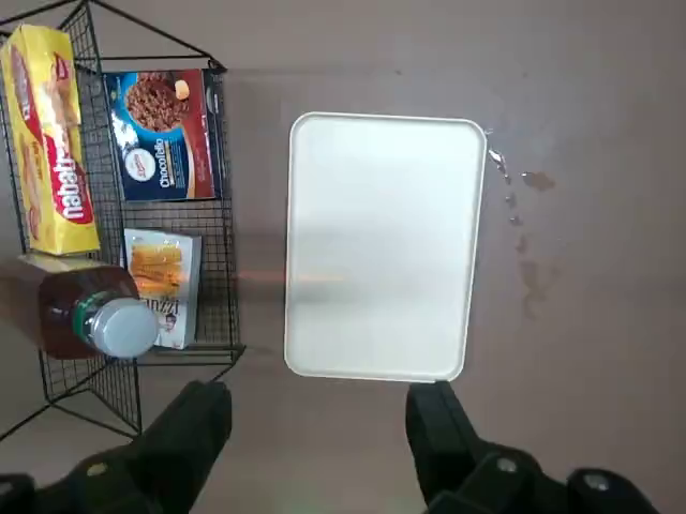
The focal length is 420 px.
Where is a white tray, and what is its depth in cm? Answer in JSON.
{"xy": [381, 245], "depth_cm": 59.4}
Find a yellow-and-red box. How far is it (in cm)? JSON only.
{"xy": [48, 139], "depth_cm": 36.1}
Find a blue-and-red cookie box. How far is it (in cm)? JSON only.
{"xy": [161, 133], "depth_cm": 51.2}
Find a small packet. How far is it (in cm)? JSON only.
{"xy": [161, 285], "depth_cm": 55.9}
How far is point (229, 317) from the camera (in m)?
0.618
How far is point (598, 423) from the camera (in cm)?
63.7
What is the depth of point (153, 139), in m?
0.514
